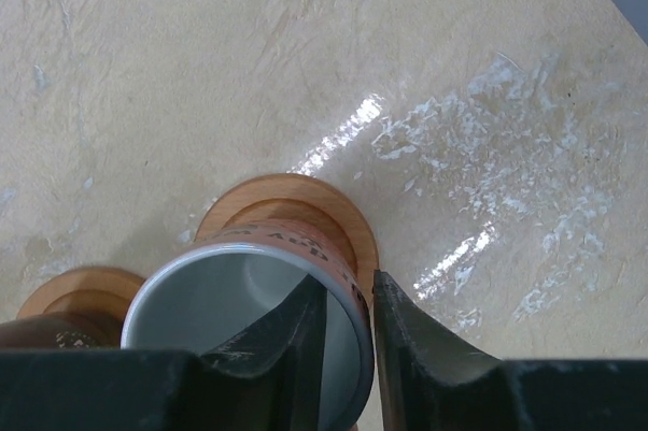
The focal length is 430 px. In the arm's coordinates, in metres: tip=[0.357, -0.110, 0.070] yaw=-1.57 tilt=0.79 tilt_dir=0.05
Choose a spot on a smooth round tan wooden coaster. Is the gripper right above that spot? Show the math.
Smooth round tan wooden coaster: at (297, 197)
Where the gripper would land: (349, 280)
Offset right in the image ≈ -0.027 m
Offset up in the image ≈ 0.028 m
Image right, in the arm's axes = (cos(yaw), sin(yaw)) = (cos(-1.57), sin(-1.57)) = (0.001, -1.000)
Image up, in the arm's axes = (-sin(yaw), cos(yaw)) = (1.000, 0.001)
Move = offset right × image right + offset up × image up = -0.027 × (0.001, -1.000) + 0.028 × (1.000, 0.001) = (0.028, 0.027) m
Target = tip + move = (0.357, -0.110) + (0.028, 0.027) = (0.385, -0.083) m
Length of the move = √(0.028² + 0.027²) = 0.039 m
Lined up (within 0.02 m)? 0.039 ≥ 0.02, so no
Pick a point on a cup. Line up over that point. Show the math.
Cup: at (238, 272)
Where the gripper would land: (349, 280)
Offset right in the image ≈ -0.045 m
Offset up in the image ≈ -0.001 m
Image right, in the arm's axes = (cos(yaw), sin(yaw)) = (cos(-1.57), sin(-1.57)) = (0.001, -1.000)
Image up, in the arm's axes = (-sin(yaw), cos(yaw)) = (1.000, 0.001)
Move = offset right × image right + offset up × image up = -0.045 × (0.001, -1.000) + (-0.001) × (1.000, 0.001) = (-0.001, 0.045) m
Target = tip + move = (0.357, -0.110) + (-0.001, 0.045) = (0.356, -0.065) m
Length of the move = √((-0.001)² + 0.045²) = 0.045 m
Lined up before moving (within 0.02 m)? 0.045 ≥ 0.02, so no
